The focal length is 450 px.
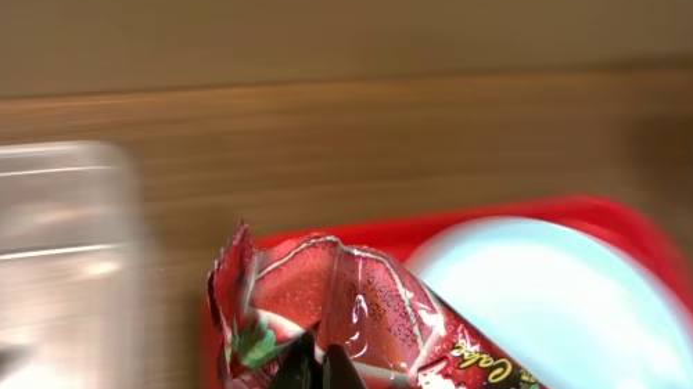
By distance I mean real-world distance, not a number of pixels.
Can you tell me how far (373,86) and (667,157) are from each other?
0.237m

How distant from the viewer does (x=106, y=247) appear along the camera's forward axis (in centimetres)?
28.1

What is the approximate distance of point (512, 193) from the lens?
0.332 metres

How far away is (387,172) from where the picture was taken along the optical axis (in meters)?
0.331

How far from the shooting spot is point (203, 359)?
257 mm

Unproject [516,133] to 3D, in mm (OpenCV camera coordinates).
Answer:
(132, -47, 359)

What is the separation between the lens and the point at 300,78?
0.360m

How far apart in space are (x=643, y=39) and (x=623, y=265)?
0.217 meters

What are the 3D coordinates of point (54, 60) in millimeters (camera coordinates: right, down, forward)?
(-201, -93, 300)

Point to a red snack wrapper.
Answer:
(412, 324)

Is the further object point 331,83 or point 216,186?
point 331,83

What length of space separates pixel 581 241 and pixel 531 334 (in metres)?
0.069

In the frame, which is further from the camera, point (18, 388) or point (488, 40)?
point (488, 40)

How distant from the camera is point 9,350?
0.246m

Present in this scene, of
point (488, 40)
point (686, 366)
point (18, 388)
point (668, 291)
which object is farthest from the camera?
point (488, 40)

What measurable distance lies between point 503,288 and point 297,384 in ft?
0.810

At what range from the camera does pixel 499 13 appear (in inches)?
13.29

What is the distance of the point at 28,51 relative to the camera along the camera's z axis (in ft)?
0.954
